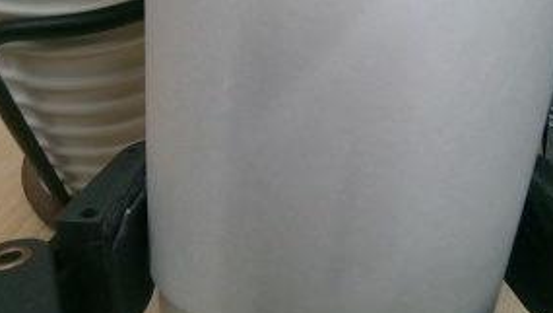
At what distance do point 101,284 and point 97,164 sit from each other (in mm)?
118

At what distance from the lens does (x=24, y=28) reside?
117 mm

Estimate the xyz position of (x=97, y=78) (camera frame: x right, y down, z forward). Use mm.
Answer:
(-61, -27, 142)

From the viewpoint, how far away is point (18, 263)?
0.062 meters

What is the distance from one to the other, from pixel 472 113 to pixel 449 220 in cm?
1.5

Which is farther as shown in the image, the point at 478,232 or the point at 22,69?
the point at 22,69

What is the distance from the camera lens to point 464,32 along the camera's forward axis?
0.049 m

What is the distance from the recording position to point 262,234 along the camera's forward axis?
0.059 metres

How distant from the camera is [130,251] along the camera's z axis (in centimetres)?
7.3

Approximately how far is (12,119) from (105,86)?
3.4 centimetres

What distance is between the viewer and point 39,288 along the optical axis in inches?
2.27

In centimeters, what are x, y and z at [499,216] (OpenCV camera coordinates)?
(3.3, 0.9, 6.2)

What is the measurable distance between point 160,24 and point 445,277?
0.055m

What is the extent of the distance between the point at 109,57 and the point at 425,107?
117mm

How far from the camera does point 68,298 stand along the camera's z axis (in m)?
0.069

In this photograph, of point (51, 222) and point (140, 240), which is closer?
point (140, 240)

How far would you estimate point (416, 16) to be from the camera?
0.158ft

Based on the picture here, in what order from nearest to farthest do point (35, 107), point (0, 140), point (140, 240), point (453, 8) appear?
1. point (453, 8)
2. point (140, 240)
3. point (35, 107)
4. point (0, 140)

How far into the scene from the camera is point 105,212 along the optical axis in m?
0.069

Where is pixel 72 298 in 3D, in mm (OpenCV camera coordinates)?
(-33, 23, 69)

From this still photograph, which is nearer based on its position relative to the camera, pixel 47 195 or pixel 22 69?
pixel 22 69

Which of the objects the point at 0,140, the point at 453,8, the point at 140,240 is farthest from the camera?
the point at 0,140

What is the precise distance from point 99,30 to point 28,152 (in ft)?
0.219
